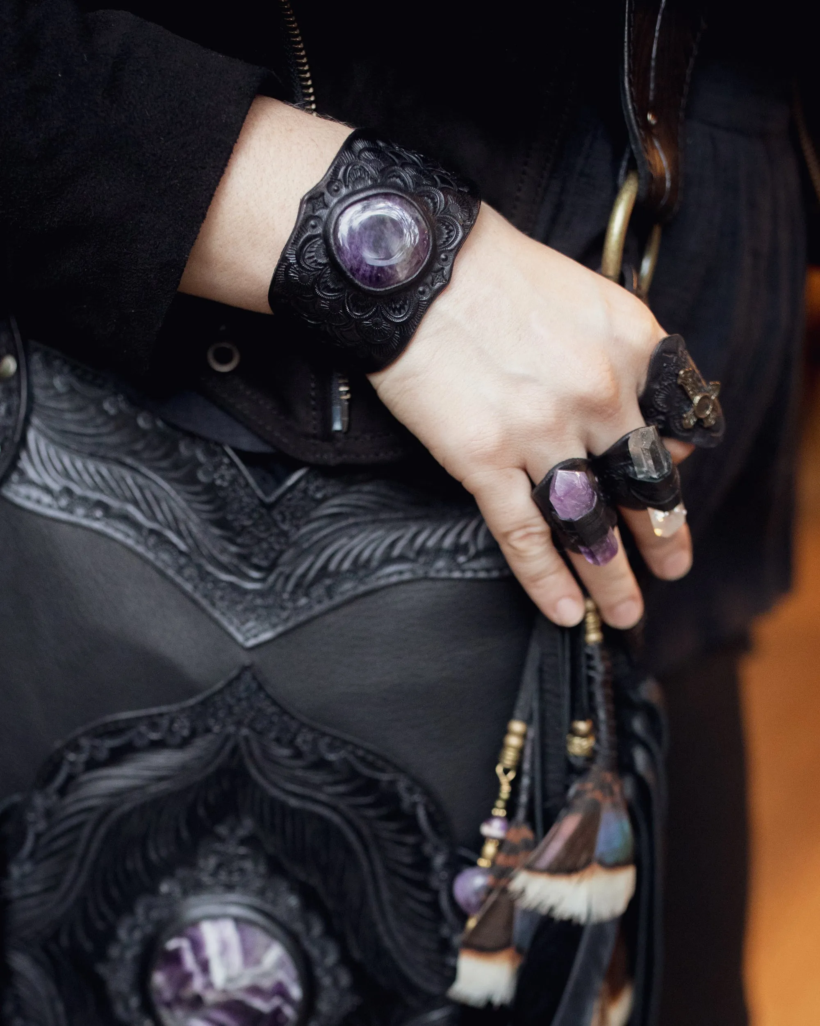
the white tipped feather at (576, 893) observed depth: 47.0 centimetres.
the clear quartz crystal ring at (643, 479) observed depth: 43.2 centimetres.
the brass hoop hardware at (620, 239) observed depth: 45.3 centimetres.
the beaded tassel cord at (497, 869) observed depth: 47.8 centimetres.
